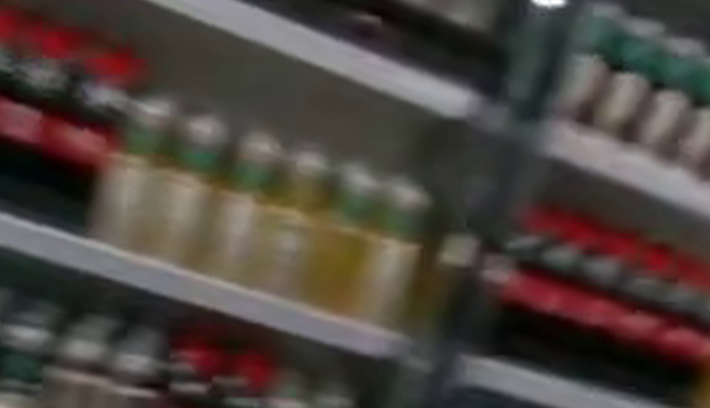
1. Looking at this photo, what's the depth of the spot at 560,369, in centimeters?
Roughly 131.8 cm.
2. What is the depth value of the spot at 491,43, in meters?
That's 1.256 m.
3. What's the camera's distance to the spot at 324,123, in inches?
The depth is 60.1 in.
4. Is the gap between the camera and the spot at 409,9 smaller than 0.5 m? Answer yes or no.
No.
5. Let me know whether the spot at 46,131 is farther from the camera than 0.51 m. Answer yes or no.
Yes.
